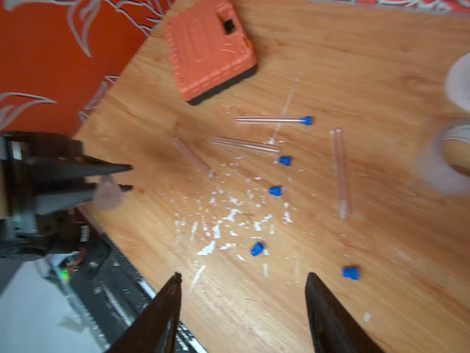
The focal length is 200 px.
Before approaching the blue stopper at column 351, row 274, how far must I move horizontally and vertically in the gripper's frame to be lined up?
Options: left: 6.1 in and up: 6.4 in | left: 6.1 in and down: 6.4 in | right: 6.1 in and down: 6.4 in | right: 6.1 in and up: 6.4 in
right: 6.1 in and down: 6.4 in
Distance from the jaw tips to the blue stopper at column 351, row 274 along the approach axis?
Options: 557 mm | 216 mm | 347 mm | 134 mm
134 mm
